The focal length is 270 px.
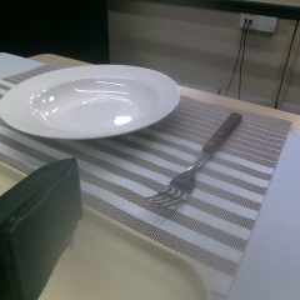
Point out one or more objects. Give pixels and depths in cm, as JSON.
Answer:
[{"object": "fork", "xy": [199, 164], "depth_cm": 27.8}]

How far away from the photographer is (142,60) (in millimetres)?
1612

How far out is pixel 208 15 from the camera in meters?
1.318

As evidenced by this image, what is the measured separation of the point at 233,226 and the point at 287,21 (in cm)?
129.6

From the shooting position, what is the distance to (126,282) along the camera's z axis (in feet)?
0.578

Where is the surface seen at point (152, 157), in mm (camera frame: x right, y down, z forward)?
(3, 9, 291)

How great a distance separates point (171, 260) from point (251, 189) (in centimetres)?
11.0

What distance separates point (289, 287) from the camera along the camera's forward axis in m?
0.168

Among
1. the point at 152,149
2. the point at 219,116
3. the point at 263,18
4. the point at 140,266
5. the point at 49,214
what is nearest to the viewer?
the point at 49,214

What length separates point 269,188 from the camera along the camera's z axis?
246 millimetres

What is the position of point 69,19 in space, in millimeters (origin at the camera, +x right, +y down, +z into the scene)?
(-314, -518, 1120)

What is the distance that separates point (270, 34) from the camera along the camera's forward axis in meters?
1.235

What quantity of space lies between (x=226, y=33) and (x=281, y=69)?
13.01 inches

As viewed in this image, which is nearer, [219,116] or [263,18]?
[219,116]

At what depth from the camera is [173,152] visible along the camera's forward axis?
299 mm

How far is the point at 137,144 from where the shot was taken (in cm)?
31.3

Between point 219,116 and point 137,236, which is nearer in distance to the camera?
point 137,236
